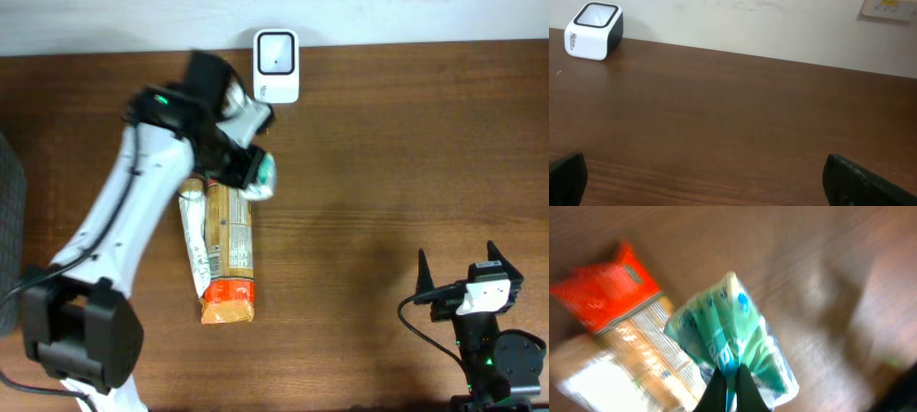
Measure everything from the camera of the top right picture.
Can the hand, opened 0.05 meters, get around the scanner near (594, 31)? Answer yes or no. no
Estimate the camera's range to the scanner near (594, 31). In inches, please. 19.2 inches
